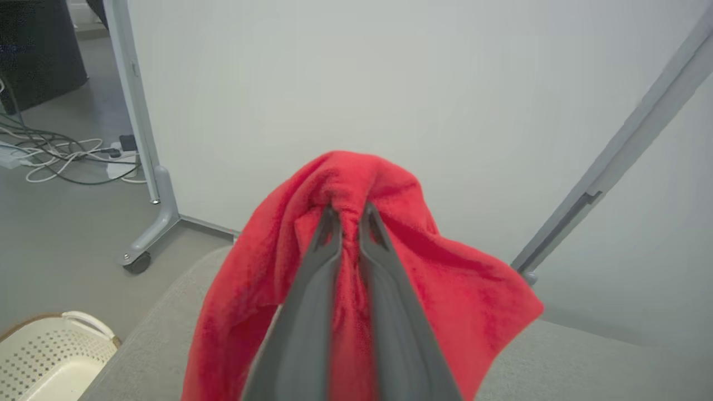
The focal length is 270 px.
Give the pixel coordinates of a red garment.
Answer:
(446,284)

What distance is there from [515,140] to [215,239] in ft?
2.798

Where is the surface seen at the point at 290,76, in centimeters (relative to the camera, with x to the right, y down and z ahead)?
(-12.7, -23.3, 53.1)

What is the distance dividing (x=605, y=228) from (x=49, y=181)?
169.8 cm

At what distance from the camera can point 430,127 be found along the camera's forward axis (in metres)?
0.532

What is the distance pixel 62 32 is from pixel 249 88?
164.6 cm

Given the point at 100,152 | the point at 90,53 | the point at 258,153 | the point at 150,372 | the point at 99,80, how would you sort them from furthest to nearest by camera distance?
the point at 90,53, the point at 99,80, the point at 100,152, the point at 258,153, the point at 150,372

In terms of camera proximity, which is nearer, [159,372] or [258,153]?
[159,372]

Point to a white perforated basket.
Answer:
(49, 356)

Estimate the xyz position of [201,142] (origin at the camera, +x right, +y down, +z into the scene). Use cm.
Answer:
(-38.1, -12.9, 66.9)

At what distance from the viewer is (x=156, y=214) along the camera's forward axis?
2.959ft

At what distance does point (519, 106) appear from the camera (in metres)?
0.476

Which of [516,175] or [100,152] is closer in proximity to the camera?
[516,175]

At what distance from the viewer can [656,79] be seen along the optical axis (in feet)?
1.332

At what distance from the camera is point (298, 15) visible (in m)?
0.469

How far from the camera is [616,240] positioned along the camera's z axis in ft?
1.908

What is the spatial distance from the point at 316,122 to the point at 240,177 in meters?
0.275

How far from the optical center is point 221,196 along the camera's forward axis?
762mm

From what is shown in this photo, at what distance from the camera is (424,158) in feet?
1.866
